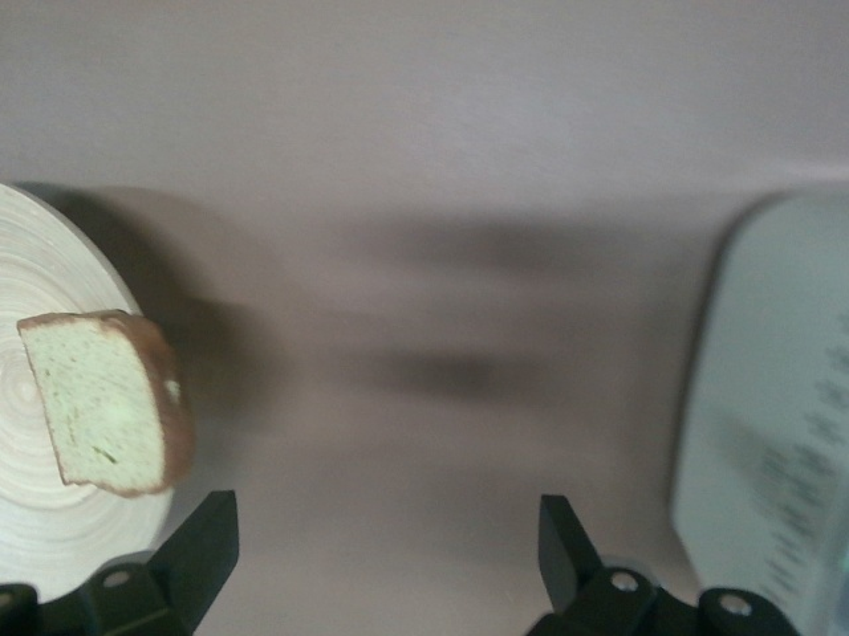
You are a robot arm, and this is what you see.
hand-cam up/down offset from the gripper axis to the bread (m; positive means up) ... +0.02
gripper-frame up/down to the plate at (x=60, y=530) (m; count up as positive) ... -0.14
the plate at (x=60, y=530) approach depth from the fingertips (m) ... 0.25
